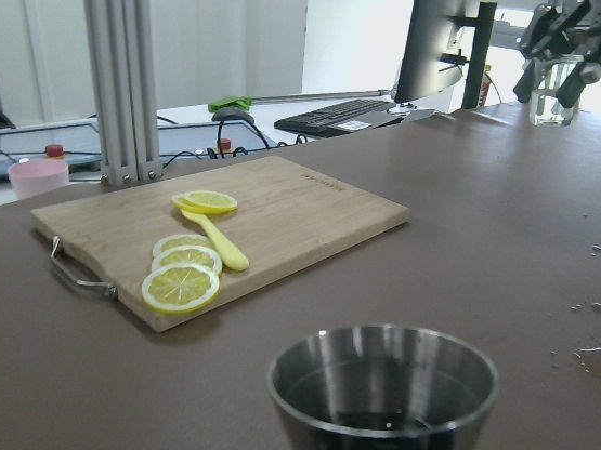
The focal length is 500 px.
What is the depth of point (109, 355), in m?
0.356
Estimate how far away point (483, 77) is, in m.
1.276
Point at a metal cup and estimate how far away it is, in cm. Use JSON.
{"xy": [382, 405], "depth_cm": 11.9}
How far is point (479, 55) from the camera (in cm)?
120.5
